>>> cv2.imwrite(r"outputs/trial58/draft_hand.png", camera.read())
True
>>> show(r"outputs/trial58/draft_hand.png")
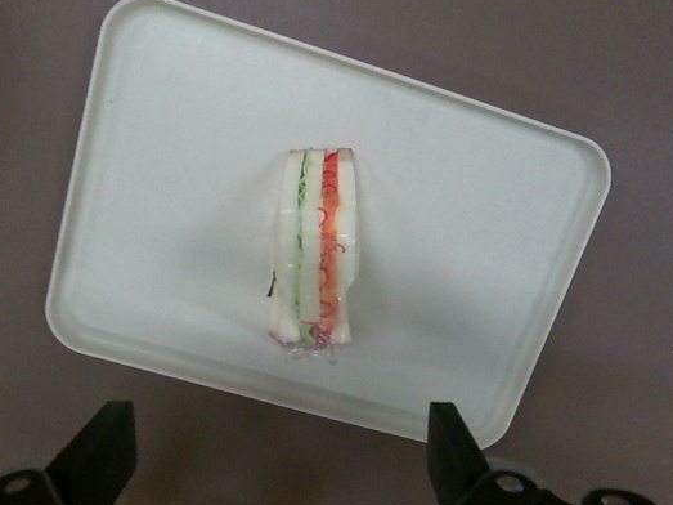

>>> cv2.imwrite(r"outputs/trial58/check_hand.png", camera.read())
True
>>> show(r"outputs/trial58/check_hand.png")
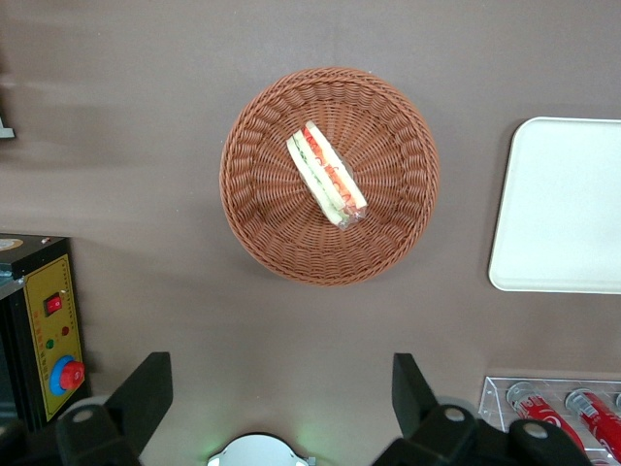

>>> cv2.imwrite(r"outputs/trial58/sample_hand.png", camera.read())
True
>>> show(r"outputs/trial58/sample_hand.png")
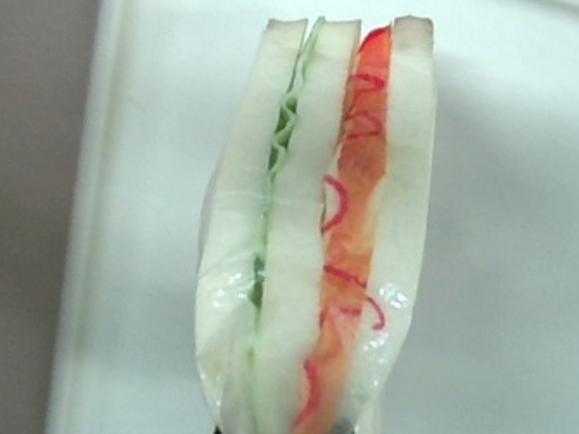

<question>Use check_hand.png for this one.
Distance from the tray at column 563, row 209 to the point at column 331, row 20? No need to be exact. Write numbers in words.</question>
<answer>forty-four centimetres</answer>
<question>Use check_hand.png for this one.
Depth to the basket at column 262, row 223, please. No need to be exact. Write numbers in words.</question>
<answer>fifty-six centimetres</answer>
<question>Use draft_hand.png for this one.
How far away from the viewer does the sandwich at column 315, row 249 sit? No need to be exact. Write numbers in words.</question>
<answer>thirty-one centimetres</answer>
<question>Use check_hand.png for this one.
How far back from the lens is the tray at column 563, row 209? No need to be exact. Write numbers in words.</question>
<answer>fifty-seven centimetres</answer>
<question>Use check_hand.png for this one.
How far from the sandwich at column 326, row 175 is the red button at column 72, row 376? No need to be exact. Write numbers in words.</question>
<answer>fifty-one centimetres</answer>
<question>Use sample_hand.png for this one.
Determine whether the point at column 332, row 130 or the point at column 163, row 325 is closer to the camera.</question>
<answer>the point at column 332, row 130</answer>
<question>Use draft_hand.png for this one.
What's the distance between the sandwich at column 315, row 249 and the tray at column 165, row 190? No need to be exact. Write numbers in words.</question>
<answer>thirteen centimetres</answer>
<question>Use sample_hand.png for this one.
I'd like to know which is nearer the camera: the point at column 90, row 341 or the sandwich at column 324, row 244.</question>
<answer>the sandwich at column 324, row 244</answer>
